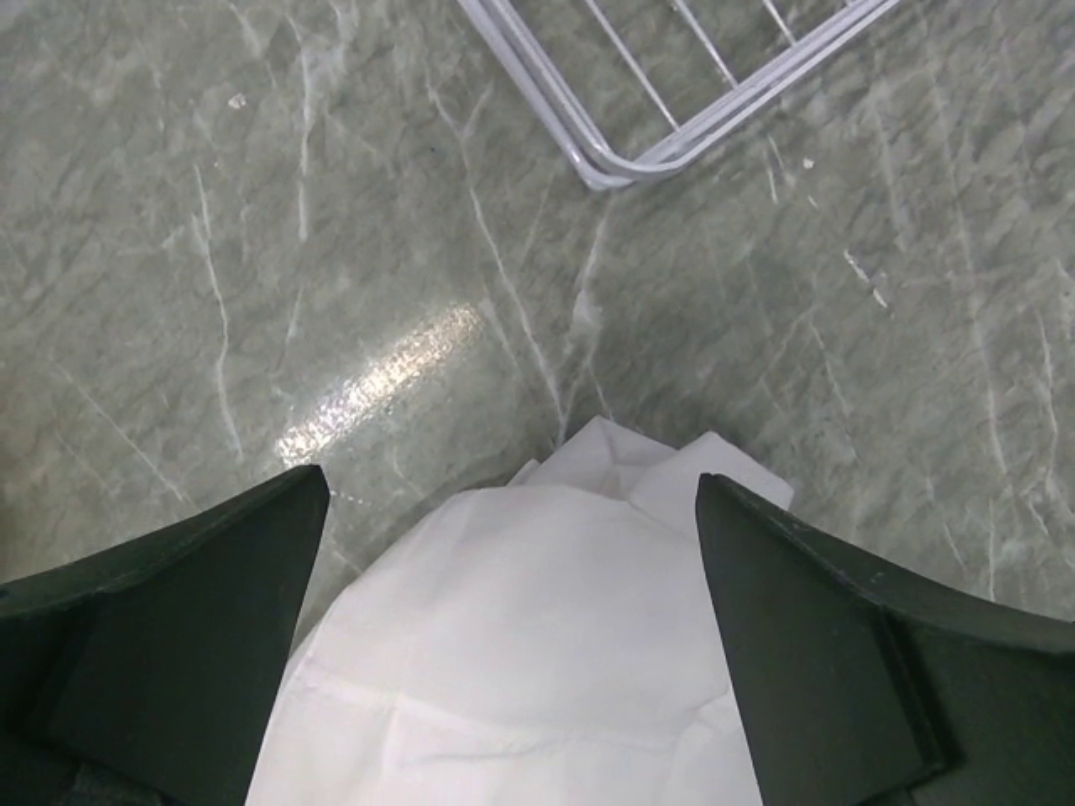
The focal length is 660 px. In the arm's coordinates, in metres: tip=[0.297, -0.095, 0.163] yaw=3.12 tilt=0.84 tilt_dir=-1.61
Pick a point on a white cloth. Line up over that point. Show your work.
White cloth: pixel (524, 655)
Spot straight below the gripper: (519, 433)
Error right in the picture ≈ 0.004 m
Error up in the picture ≈ -0.086 m
Picture right, in the arm's axes = (cos(yaw), sin(yaw)) = (cos(3.12), sin(3.12)) = (-1.000, 0.022)
Picture up, in the arm's axes = (-sin(yaw), cos(yaw)) = (-0.022, -1.000)
Move = error right × picture right + error up × picture up = 0.004 × (-1.000, 0.022) + (-0.086) × (-0.022, -1.000) = (-0.002, 0.086) m
Target = tip + move = (0.297, -0.095) + (-0.002, 0.086) = (0.295, -0.009) m
Length of the move = √((-0.002)² + 0.086²) = 0.086 m
Already lined up (within 0.02 m)? 0.086 ≥ 0.02, so no
